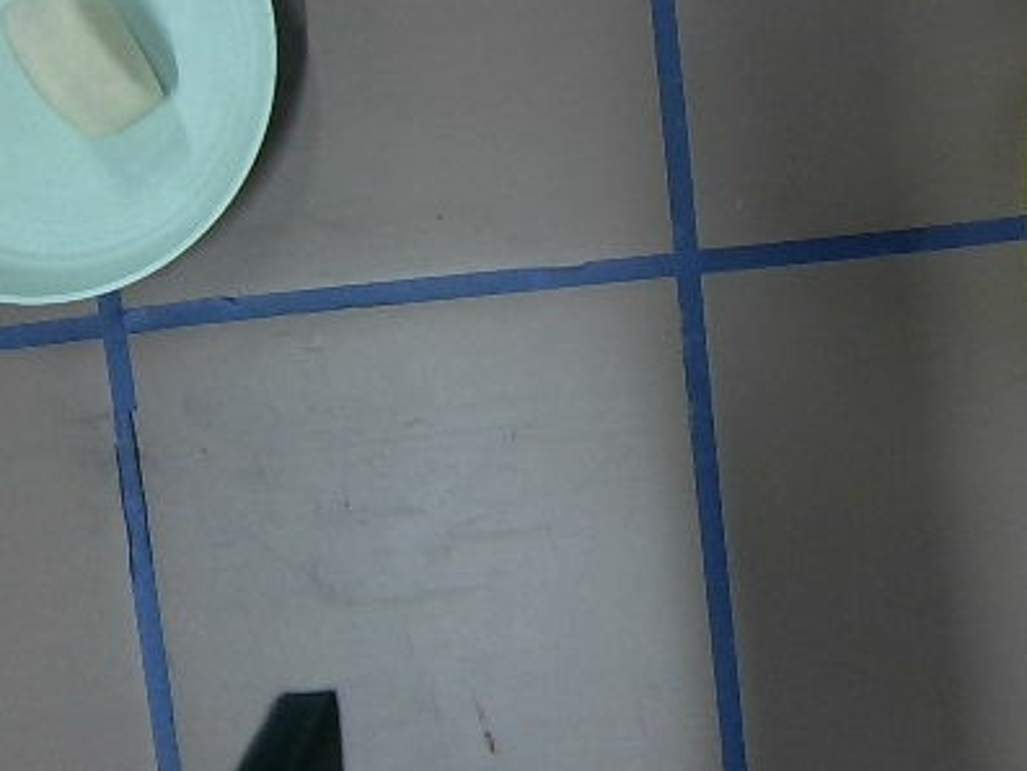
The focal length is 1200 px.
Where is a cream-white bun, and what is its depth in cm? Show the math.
Location: (84, 58)
Edges: (34, 87), (124, 26)
Span in pixels = √((124 - 34)² + (87 - 26)²) = 109 px
Physical span ≈ 4.1 cm
Depth = focal length · physical span / span in pixels = 1200 · 4.1 / 109 = 45.1 cm
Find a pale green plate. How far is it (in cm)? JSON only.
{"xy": [32, 221], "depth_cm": 49.5}
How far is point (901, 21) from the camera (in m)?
0.485
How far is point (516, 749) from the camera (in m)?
0.507
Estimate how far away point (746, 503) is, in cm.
49.8
